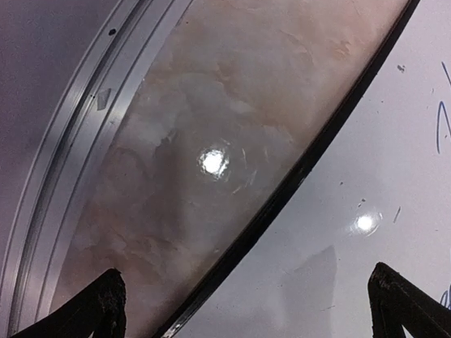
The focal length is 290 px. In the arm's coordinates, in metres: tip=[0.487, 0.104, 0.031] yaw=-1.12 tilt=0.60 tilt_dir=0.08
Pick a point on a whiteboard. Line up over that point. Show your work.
Whiteboard: at (401, 192)
Where the gripper would land: (235, 269)
Error right in the picture ≈ 0.090 m
Error up in the picture ≈ 0.027 m
Picture right, in the arm's axes = (cos(yaw), sin(yaw)) = (cos(-1.12), sin(-1.12)) = (0.436, -0.900)
Picture up, in the arm's axes = (-sin(yaw), cos(yaw)) = (0.900, 0.436)
Move = error right · picture right + error up · picture up = 0.090 · (0.436, -0.900) + 0.027 · (0.900, 0.436) = (0.064, -0.069) m
Goal = tip + move = (0.487, 0.104) + (0.064, -0.069) = (0.551, 0.035) m
Distance to move = √(0.064² + (-0.069)²) = 0.094 m
Lined up to begin with (within 0.02 m)? 0.094 ≥ 0.02, so no
